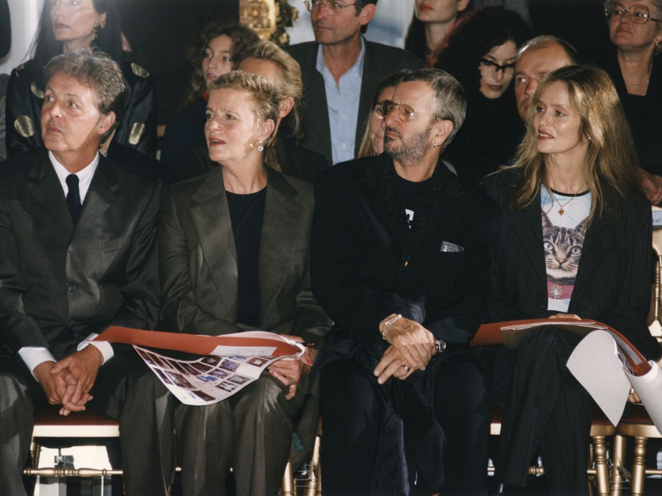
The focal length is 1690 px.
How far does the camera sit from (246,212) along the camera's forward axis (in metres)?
6.56

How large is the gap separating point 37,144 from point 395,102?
2083 mm

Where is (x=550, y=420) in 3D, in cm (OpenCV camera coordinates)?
(73, 57, 561)

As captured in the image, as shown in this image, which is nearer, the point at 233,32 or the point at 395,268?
the point at 395,268

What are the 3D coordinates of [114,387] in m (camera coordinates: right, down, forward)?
(-0.73, 0.47, 5.66)

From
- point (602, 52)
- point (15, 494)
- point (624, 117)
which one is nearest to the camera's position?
point (15, 494)

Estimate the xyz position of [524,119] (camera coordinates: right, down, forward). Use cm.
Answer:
(90, -59, 781)

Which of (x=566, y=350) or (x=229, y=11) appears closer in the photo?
(x=566, y=350)

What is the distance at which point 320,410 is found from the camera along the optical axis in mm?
5848

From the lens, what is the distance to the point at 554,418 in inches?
220

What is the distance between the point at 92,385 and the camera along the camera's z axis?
5.78 m

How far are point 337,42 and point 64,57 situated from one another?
2.63m

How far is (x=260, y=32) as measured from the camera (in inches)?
350

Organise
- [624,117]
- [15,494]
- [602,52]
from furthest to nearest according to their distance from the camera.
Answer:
1. [602,52]
2. [624,117]
3. [15,494]

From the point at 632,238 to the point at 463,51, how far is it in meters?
2.26

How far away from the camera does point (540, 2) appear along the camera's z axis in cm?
861

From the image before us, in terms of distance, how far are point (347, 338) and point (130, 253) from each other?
2.90 ft

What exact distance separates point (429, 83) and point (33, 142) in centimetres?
225

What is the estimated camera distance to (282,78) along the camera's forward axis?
7857mm

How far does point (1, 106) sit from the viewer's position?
8359mm

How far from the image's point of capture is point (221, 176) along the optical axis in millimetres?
6605

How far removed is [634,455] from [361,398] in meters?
1.10

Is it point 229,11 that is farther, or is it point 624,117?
point 229,11
